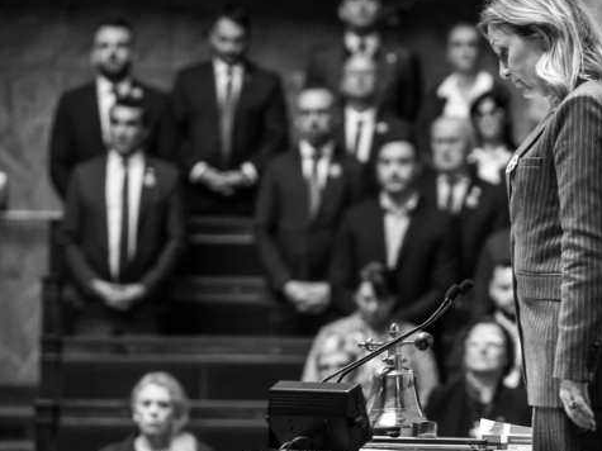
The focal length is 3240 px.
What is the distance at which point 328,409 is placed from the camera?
6.70m

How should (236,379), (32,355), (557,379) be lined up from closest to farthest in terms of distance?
(557,379) < (236,379) < (32,355)

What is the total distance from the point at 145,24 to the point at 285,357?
5.42 meters

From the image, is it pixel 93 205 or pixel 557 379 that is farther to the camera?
pixel 93 205

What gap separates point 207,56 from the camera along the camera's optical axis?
20.5 m

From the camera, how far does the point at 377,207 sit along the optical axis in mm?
15855

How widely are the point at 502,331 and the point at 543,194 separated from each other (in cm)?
709

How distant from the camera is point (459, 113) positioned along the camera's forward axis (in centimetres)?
1745

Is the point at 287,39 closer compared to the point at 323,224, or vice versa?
the point at 323,224

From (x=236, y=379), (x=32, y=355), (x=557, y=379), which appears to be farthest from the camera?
(x=32, y=355)

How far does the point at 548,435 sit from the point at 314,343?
26.4ft

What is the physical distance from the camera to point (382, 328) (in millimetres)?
14887

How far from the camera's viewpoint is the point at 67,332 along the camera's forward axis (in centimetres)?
1627

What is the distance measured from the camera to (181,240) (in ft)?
53.1

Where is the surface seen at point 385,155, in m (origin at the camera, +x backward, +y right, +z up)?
(-15.87, 0.42, 0.34)

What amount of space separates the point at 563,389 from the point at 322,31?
46.7 feet

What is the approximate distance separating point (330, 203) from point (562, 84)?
32.0 ft

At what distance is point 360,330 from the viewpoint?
48.1 feet

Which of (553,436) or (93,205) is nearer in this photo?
(553,436)

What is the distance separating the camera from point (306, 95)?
16.5 metres

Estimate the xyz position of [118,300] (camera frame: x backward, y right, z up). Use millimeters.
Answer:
(-15767, -889, -367)

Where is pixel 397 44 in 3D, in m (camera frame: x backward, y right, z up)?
(-20.25, 0.60, 1.13)

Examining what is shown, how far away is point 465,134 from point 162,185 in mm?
1544
